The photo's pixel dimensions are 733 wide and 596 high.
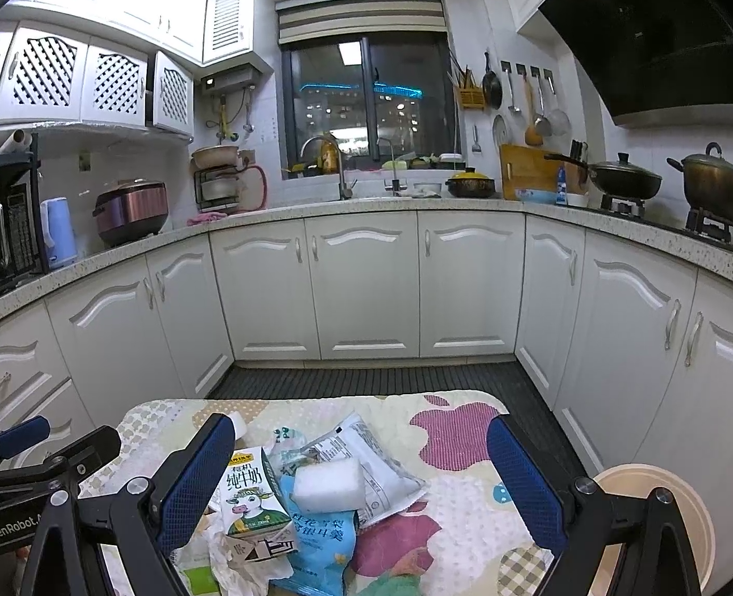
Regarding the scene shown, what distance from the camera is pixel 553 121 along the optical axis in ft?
4.152

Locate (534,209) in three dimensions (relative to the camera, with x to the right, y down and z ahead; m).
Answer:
(0.649, -0.353, 1.087)

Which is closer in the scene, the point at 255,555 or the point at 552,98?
the point at 255,555

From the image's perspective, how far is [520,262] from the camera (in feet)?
4.180

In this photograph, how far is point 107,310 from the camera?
0.702m

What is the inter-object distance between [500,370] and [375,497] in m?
1.279

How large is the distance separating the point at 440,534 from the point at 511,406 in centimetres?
103.6

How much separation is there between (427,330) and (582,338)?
2.343 feet

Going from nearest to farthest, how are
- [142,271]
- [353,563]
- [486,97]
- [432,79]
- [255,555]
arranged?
[255,555], [353,563], [142,271], [486,97], [432,79]

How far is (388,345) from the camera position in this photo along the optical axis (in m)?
1.446

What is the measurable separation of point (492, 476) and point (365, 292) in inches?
43.83

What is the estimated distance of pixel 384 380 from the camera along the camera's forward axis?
137.5 cm

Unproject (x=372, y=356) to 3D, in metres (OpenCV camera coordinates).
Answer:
(0.028, 0.267, 1.458)

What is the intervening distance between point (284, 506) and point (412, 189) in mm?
1582

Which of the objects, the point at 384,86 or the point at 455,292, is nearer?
the point at 455,292

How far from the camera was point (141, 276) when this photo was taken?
34.08 inches

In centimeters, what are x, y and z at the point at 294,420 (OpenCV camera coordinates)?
(-9.6, 16.3, 39.6)

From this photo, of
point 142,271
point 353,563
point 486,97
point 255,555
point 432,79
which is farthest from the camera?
point 432,79

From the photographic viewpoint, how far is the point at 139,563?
0.034 metres

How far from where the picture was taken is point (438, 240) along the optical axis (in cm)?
127.6

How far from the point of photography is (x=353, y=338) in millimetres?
1450

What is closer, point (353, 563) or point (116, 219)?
point (353, 563)

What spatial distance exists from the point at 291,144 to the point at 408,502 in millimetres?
1998
